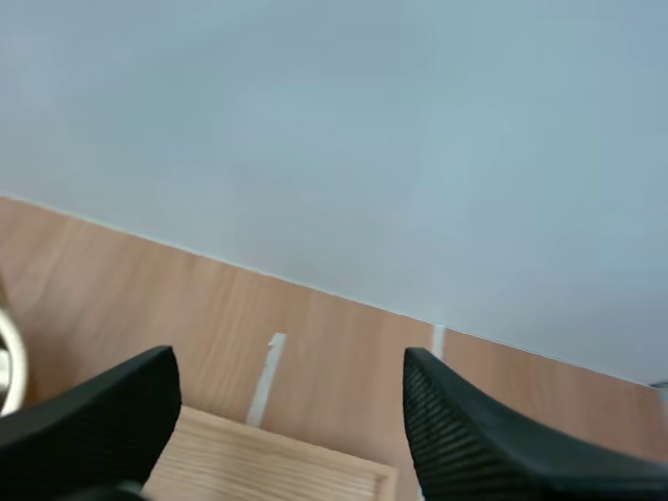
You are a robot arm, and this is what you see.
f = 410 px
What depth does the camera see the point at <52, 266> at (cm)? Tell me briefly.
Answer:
Somewhere near 39.5 centimetres.
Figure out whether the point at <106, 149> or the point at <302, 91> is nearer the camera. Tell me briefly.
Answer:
the point at <302, 91>
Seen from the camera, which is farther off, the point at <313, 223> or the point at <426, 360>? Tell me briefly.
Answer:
Farther: the point at <313, 223>
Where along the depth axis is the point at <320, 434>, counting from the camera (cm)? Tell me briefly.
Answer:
36.8 centimetres or so.
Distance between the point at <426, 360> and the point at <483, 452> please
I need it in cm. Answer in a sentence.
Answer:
That's roughly 3.8 centimetres.
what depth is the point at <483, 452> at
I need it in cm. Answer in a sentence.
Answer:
I'd estimate 6.5 centimetres.
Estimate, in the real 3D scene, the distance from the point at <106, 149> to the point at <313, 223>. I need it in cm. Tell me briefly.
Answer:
Looks like 17.4 centimetres.
